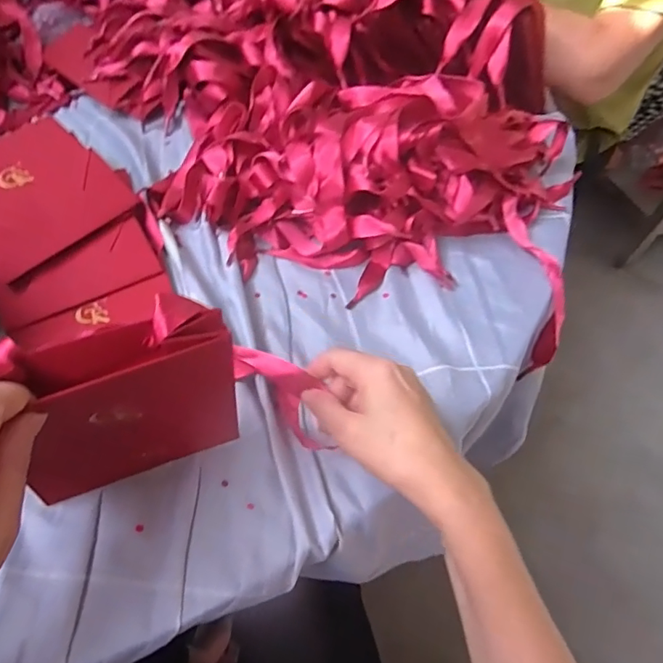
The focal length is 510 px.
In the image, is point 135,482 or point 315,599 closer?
point 135,482

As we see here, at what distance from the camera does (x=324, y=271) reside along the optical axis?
475 millimetres

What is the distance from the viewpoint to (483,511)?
11.23 inches

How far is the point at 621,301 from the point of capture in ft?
5.559

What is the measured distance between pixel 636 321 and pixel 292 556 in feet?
5.379

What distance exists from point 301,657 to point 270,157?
531mm

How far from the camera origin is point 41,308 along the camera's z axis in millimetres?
395

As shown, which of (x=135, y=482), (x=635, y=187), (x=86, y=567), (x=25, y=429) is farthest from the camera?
(x=635, y=187)

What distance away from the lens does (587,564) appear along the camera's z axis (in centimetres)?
123.8

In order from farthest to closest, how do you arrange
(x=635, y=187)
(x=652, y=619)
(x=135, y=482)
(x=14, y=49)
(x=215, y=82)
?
(x=635, y=187)
(x=652, y=619)
(x=14, y=49)
(x=215, y=82)
(x=135, y=482)

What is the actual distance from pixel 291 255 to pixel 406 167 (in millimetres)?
124

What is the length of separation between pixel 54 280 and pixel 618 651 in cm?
132.6

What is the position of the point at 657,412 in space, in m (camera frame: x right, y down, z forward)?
(0.846, 0.224, 1.488)

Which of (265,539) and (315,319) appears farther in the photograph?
(315,319)

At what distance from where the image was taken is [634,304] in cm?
170.8

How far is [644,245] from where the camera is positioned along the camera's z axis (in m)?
1.711

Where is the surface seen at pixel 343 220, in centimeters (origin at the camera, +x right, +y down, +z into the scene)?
(0.6, -9.5, 45.8)

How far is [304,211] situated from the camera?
1.548 ft

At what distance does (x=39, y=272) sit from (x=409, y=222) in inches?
12.81

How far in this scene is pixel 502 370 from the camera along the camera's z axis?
1.420ft

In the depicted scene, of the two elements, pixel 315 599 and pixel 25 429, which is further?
pixel 315 599

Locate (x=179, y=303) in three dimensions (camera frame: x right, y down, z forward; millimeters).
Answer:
(-78, -14, 248)

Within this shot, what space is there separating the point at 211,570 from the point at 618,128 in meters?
0.934
